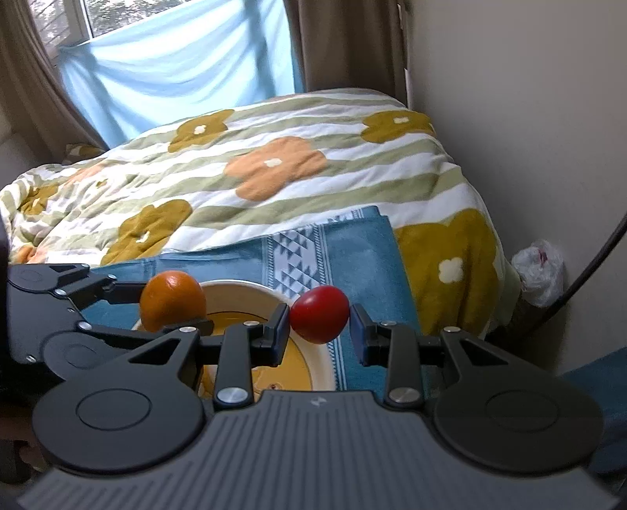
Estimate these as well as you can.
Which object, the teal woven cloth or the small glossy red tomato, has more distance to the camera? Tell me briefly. The teal woven cloth, I'd say.
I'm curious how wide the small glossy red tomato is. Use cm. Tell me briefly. I'd put it at 2.7 centimetres.
